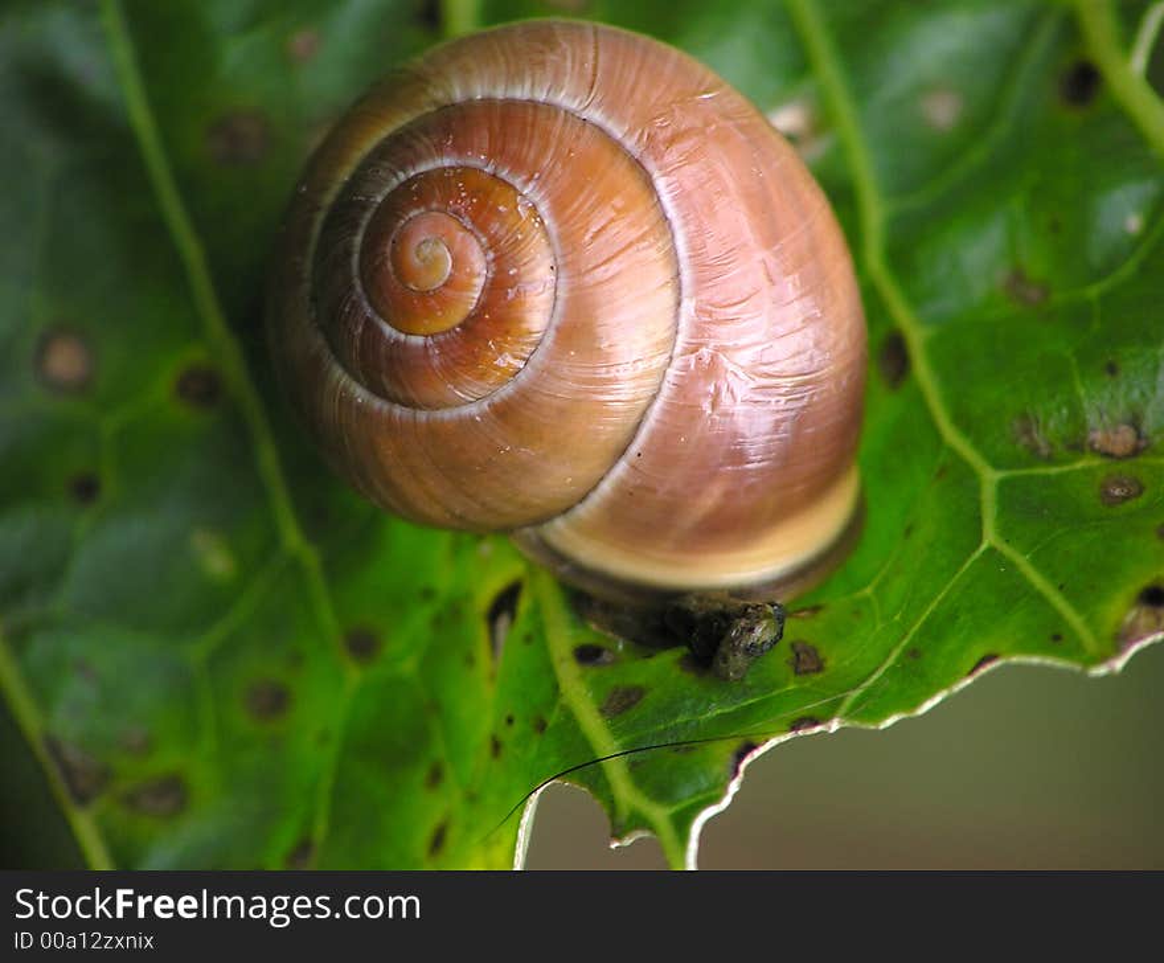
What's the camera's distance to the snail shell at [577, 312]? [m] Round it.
0.06
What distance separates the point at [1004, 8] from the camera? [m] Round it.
0.06
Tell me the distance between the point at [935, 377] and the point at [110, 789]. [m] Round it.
0.03
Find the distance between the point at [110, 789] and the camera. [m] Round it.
0.07
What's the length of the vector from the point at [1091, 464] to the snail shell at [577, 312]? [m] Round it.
0.02
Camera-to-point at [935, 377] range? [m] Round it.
0.06
